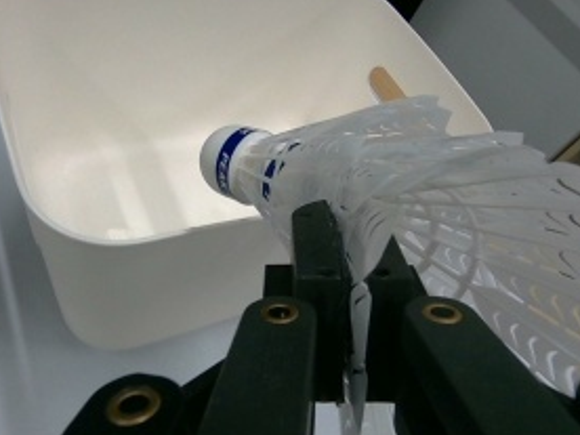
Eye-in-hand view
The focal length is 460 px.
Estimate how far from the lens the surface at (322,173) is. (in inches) approximately 5.5 in
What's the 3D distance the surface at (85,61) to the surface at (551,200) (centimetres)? approximately 28.3 cm
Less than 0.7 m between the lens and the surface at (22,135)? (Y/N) Y
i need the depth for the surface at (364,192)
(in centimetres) approximately 12.6 cm
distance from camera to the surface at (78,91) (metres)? approximately 0.307 m
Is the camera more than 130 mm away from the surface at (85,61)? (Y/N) Y
